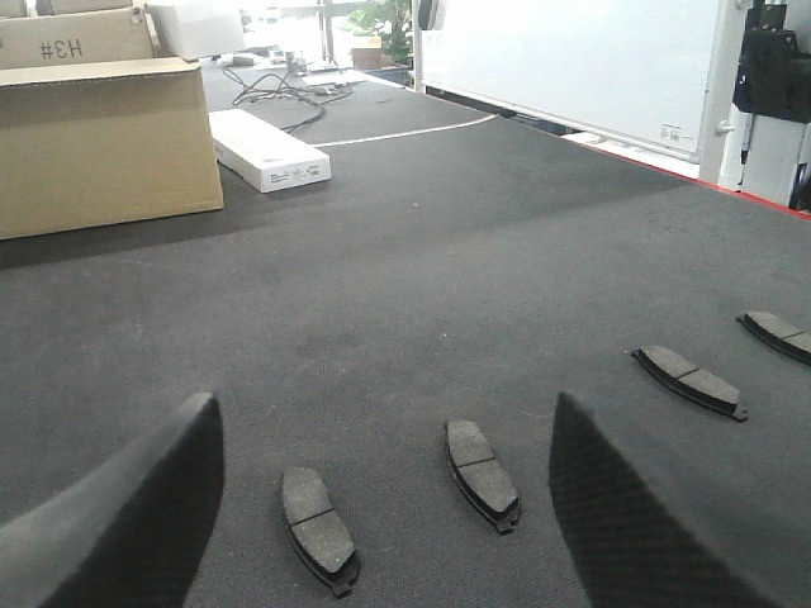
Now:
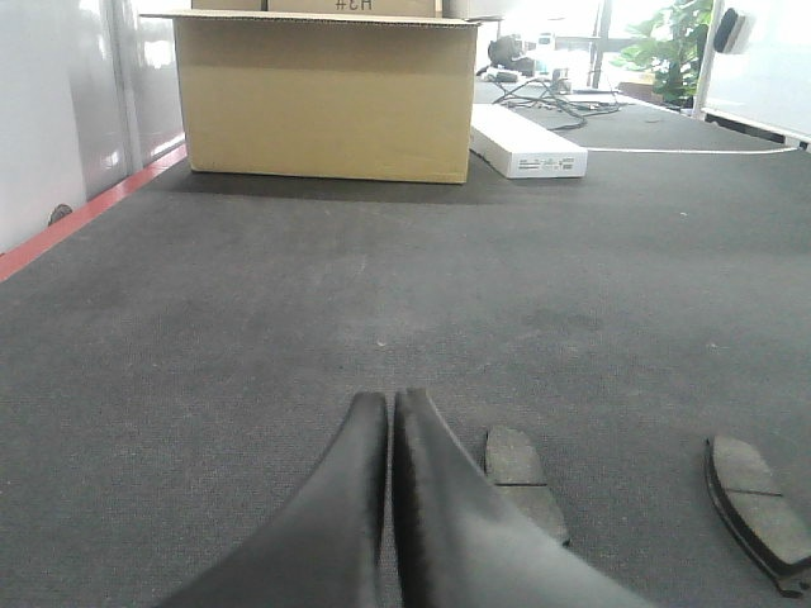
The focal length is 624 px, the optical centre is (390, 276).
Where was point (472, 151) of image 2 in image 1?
[223, 167]
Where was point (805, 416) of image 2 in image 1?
[509, 381]
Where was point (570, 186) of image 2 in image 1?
[321, 192]
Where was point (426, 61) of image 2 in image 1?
[154, 100]
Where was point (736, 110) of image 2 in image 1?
[448, 81]
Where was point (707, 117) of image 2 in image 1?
[427, 89]
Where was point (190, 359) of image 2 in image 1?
out of view
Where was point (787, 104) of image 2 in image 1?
[484, 75]
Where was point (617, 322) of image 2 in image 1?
[373, 332]
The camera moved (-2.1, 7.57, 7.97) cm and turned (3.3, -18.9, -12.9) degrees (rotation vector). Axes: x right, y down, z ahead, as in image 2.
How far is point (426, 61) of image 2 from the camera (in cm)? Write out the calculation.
In image 1: (154, 100)
Lens distortion: small
With the camera's turn undone = (154, 100) rotated by (-3.3, 18.9, 12.9) degrees = (408, 124)
Shift in y = 124 - 61 = 63 px
Pixels from centre = 124 - 276 = -152 px
Depth = (focal length * move down - pixels from centre * move ahead) / shift = (624 * 7.57 - (-152) * 7.97) / 63 = (4723.68 - (-1211.44)) / 63 = 5935.12 / 63 = 94.2 cm
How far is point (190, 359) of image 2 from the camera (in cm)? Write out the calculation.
In image 1: out of view, so can't triangulate
Depth by eye ~ 47.8 cm
